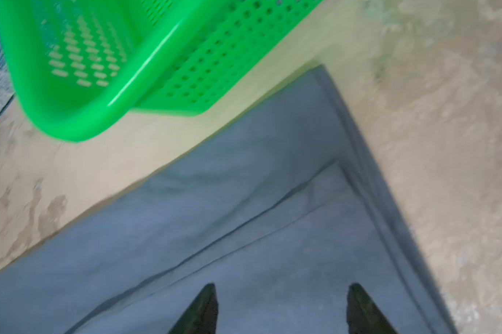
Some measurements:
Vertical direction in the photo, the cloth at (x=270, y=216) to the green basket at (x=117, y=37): up.
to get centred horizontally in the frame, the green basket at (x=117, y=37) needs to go right.
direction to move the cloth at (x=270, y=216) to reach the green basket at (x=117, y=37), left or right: left
